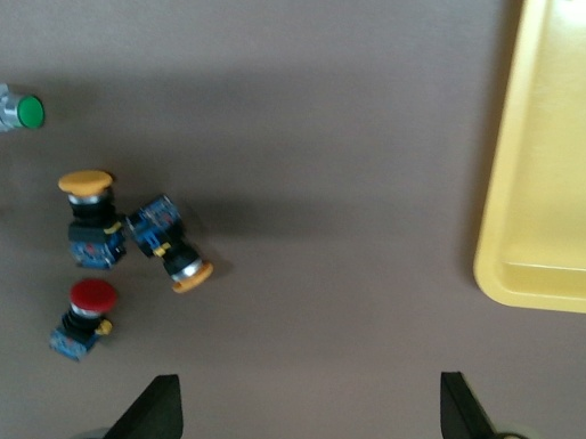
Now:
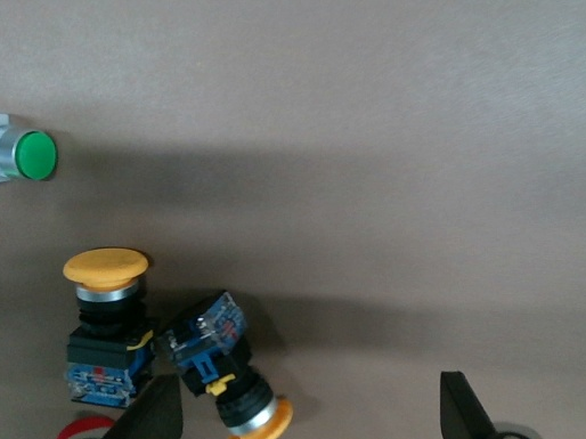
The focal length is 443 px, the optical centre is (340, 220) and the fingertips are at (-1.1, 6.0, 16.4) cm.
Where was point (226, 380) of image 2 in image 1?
[165, 248]
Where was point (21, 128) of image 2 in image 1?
[17, 94]
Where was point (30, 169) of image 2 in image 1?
[27, 121]
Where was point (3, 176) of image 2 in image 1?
[11, 126]
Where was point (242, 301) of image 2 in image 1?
[175, 201]
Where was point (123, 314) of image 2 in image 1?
[100, 211]
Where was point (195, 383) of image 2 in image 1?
[147, 250]
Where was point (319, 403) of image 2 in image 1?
[232, 265]
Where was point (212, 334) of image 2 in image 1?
[153, 220]
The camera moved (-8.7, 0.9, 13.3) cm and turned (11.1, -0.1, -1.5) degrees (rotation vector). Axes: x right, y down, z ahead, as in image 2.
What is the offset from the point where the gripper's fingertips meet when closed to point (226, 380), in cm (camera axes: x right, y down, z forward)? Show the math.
Match in image 1: (165, 248)
Lens distortion: small
Corrected for the turn = (165, 248) rotated by (-11.1, 0.1, 1.5) degrees = (159, 331)
Parallax in x = 159 − 226 = -67 px
Pixels from centre = 159 − 340 = -181 px
Depth = (focal length × move right − pixels from centre × move ahead) ÷ parallax = (443 × (-8.7) − (-181) × 13.3) ÷ (-67) = (-3854.1 − (-2407.3)) ÷ (-67) = -1446.8 ÷ (-67) = 21.6 cm
Right of the camera = (x − centre x) × depth ÷ focal length = (226 − 340) × 21.6 ÷ 443 = -5.6 cm
Down from the camera = (y − centre y) × depth ÷ focal length = (380 − 220) × 21.6 ÷ 443 = 7.8 cm
From the fingertips = (right, down, depth) − fingertips = (-5.6, 7.8, 21.6) − (-1.1, 6.0, 16.4) = (-4.5, 1.8, 5.2) cm
If I closed now, would that point be between the fingertips? no
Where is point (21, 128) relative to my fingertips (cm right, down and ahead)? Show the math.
Match in image 1: (17, 94)
Lens distortion: small
Corrected for the turn = (17, 94) rotated by (-11.1, 0.1, 1.5) degrees = (32, 175)
Parallax in y = 175 − 128 = 47 px
Pixels from centre = 175 − 220 = -45 px
Depth = (focal length × move down − pixels from centre × move ahead) ÷ parallax = (443 × 0.9 − (-45) × 13.3) ÷ 47 = (398.7 − (-598.5)) ÷ 47 = 997.2 ÷ 47 = 21.2 cm
Right of the camera ≈ -15.5 cm
Down from the camera ≈ -4.5 cm
From the fingertips = (right, down, depth) − fingertips = (-15.5, -4.5, 21.2) − (-1.1, 6.0, 16.4) = (-14.4, -10.5, 4.8) cm
If I closed now, would that point be between the fingertips? no
